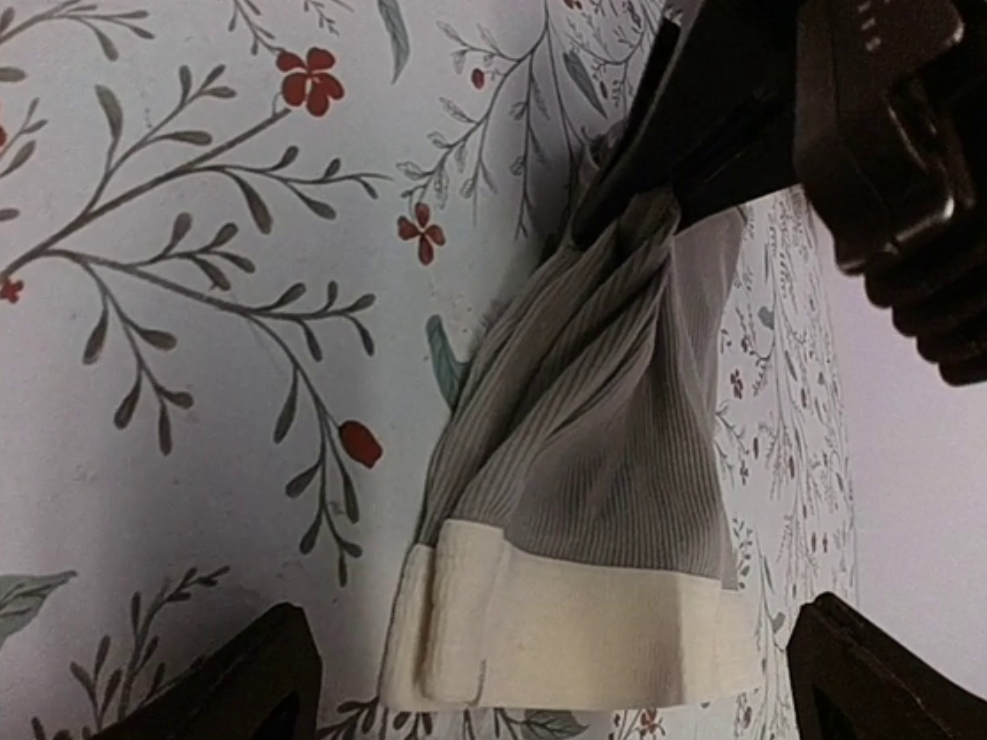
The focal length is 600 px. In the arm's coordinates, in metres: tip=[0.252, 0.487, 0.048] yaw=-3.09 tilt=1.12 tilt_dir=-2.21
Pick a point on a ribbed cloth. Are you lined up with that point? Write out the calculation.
Ribbed cloth: pixel (568, 583)
Where the gripper would land if lowered vertically: (432, 620)
Gap right in the picture ~ 0.035 m
Gap up in the picture ~ 0.006 m
Picture right, in the arm's axes = (cos(yaw), sin(yaw)) = (cos(-3.09), sin(-3.09)) = (-0.999, -0.052)
Picture up, in the arm's axes = (-sin(yaw), cos(yaw)) = (0.052, -0.999)
Move = gap right * picture right + gap up * picture up = 0.035 * (-0.999, -0.052) + 0.006 * (0.052, -0.999) = (-0.035, -0.008) m
Target = tip + move = (0.252, 0.487) + (-0.035, -0.008) = (0.217, 0.479) m
Length of the move = sqrt((-0.035)**2 + (-0.008)**2) = 0.036 m
Lined up (within 0.02 m)? 0.036 >= 0.02, so no
